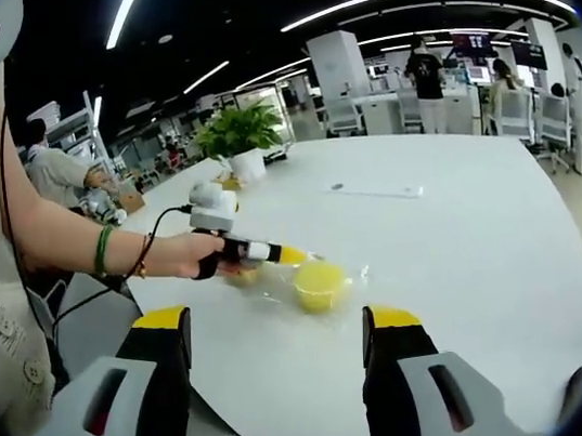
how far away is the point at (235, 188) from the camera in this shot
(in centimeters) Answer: 90.7
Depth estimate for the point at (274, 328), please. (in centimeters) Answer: 31.1
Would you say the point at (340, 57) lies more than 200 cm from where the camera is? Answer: yes
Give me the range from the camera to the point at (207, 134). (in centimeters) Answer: 86.9
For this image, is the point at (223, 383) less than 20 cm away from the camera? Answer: no
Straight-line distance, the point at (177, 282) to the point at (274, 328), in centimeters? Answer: 28.5
